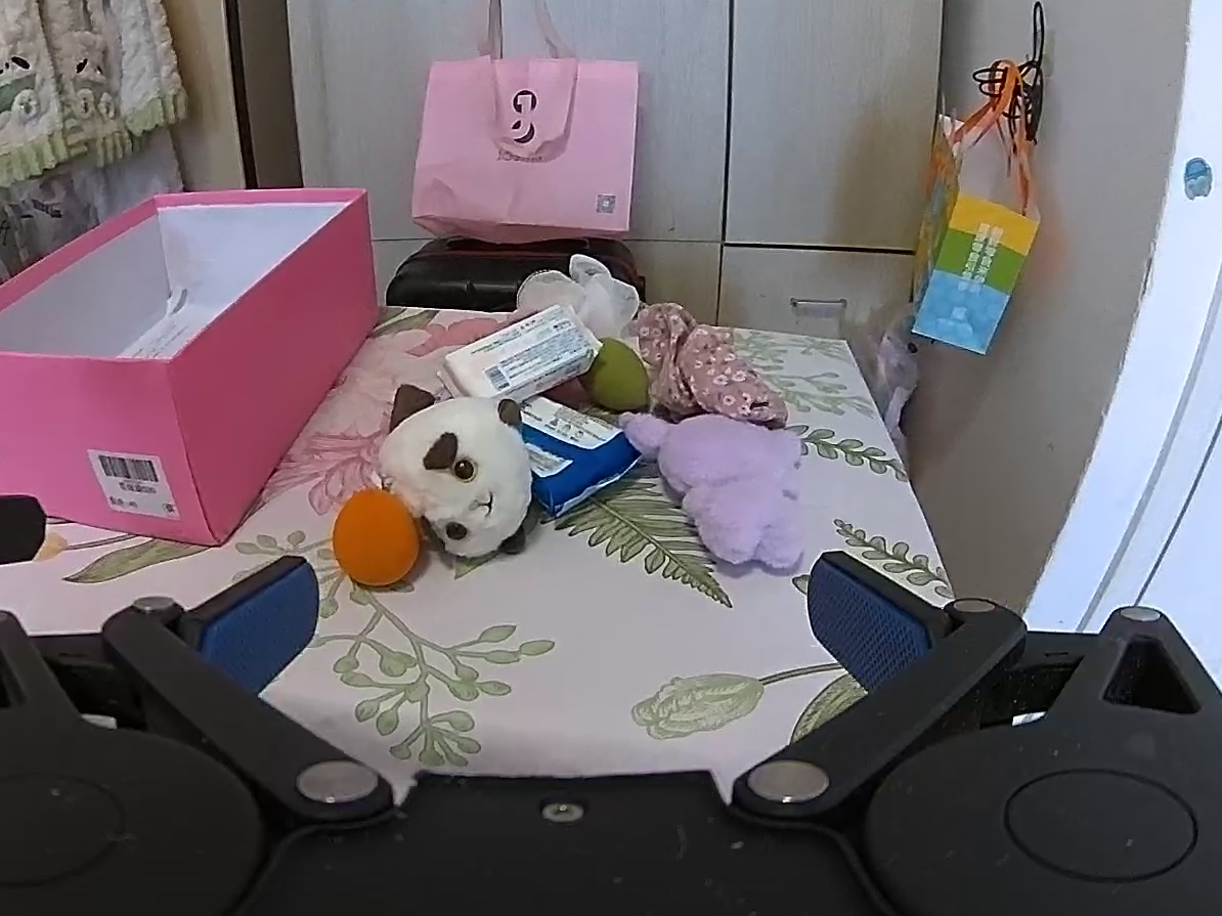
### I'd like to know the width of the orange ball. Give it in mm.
Roughly 42 mm.

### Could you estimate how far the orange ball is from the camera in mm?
Roughly 332 mm.

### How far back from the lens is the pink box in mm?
Roughly 311 mm.

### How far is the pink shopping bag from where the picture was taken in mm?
Roughly 1043 mm.

